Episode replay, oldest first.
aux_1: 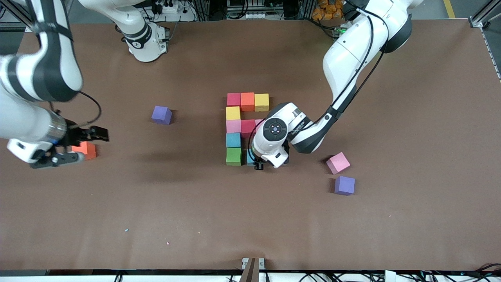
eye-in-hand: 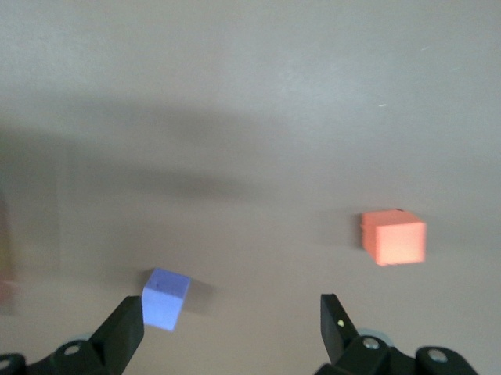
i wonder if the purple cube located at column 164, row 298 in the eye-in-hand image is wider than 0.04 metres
yes

